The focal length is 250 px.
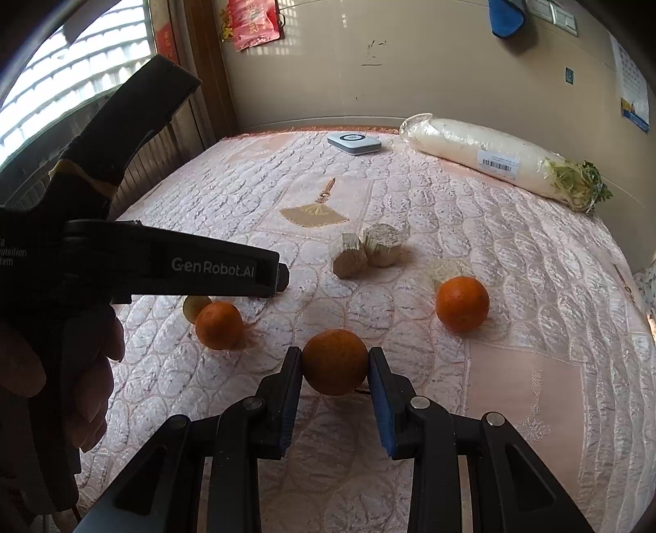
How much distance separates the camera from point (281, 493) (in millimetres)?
94

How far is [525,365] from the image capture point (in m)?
0.119

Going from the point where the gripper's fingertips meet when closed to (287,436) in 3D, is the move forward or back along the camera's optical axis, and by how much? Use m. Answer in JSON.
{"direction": "back", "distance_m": 0.057}

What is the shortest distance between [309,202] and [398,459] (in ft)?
0.815

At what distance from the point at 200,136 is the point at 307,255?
0.712 m

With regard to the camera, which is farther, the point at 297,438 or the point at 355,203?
the point at 355,203

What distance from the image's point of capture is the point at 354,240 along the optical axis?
0.172m

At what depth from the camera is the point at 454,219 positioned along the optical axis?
0.715ft

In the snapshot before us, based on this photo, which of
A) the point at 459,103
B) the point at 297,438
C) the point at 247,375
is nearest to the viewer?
the point at 297,438

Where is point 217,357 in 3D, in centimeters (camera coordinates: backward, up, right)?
(-15.1, -4.4, -7.4)

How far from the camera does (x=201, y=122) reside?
0.576m

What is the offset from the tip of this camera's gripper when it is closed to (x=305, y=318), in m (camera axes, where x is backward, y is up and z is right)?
(-0.035, 0.019, -0.017)

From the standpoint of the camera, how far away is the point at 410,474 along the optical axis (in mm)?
95

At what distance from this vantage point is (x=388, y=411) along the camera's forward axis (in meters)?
0.074

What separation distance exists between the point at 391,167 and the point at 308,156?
0.136 m

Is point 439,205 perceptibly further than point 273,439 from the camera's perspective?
Yes

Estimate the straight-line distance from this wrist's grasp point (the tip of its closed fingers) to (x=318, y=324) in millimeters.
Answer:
35

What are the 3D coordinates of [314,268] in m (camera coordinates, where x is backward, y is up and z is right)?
(-0.194, 0.017, -0.012)

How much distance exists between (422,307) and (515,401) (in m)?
0.088

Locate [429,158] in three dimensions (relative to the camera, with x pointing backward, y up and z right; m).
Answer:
(-0.316, 0.197, 0.148)

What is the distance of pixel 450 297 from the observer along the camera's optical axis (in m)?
0.132

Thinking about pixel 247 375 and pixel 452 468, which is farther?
pixel 247 375

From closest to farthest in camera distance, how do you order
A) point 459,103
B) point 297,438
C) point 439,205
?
point 297,438
point 439,205
point 459,103

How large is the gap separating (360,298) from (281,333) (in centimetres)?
5.7

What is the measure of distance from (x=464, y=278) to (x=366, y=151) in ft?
0.948

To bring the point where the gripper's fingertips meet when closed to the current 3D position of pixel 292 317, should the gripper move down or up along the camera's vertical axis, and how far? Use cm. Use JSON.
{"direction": "up", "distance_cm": 1.9}

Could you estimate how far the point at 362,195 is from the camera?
0.850ft
